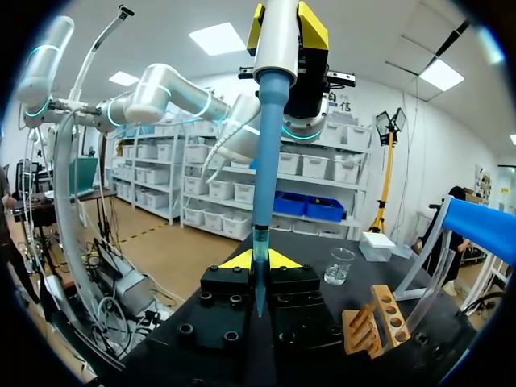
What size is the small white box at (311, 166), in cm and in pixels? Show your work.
True size ≈ 24.9 cm
Edge pixels: (303, 165), (326, 168)
Size in the image = √((326 − 303)² + (168 − 165)²) = 23 px
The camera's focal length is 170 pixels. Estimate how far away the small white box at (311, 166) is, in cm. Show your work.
Depth = focal length × true size / size in the image = 170 × 24.9 / 23 = 184.0 cm
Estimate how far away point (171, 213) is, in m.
2.325
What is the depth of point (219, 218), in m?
2.080
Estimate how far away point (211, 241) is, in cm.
204.8
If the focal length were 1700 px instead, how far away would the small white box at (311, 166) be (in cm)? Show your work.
Depth = focal length × true size / size in the image = 1700 × 24.9 / 23 = 1840.4 cm
